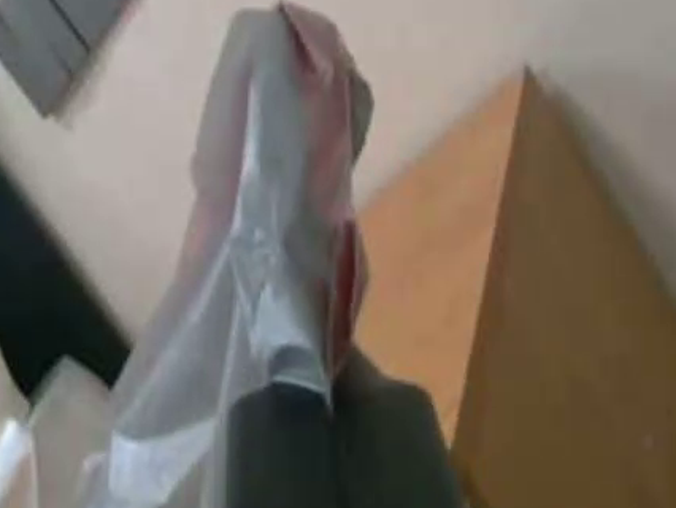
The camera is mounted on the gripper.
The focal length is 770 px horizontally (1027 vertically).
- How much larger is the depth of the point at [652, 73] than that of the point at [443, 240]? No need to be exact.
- 9 centimeters
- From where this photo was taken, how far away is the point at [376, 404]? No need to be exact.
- 13 centimeters
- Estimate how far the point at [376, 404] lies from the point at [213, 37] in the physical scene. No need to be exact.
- 56 centimeters
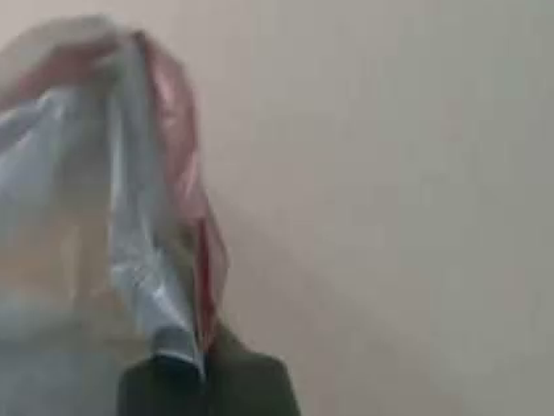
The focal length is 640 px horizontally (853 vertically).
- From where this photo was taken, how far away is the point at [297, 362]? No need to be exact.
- 64 centimeters
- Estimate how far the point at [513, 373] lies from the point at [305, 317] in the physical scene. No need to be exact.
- 19 centimeters
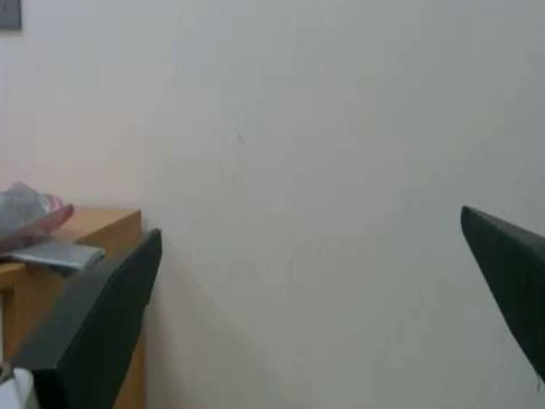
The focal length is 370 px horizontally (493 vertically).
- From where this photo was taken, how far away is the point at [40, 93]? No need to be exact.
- 67 centimeters
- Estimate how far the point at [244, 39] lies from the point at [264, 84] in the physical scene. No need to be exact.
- 7 centimeters
